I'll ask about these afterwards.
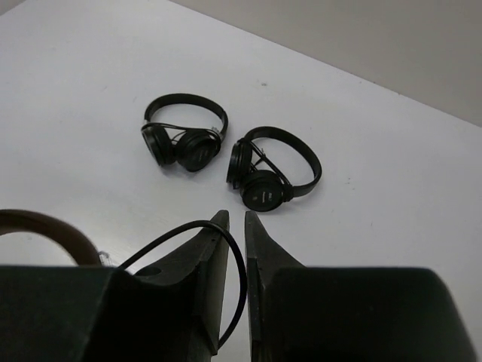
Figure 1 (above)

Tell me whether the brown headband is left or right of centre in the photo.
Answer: Left
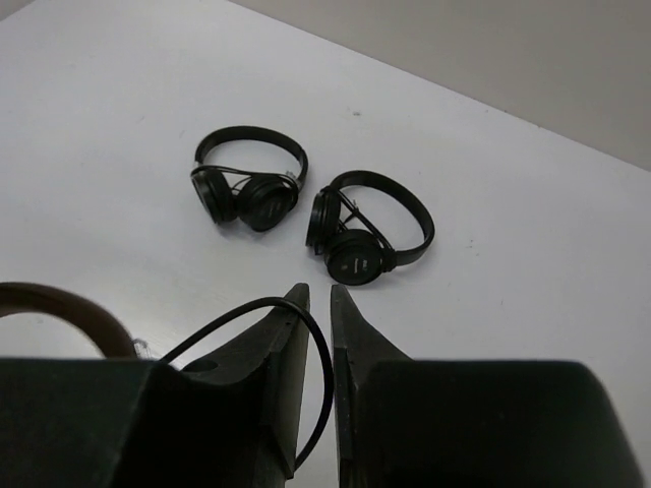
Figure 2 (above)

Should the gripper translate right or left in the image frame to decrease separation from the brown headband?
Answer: Left
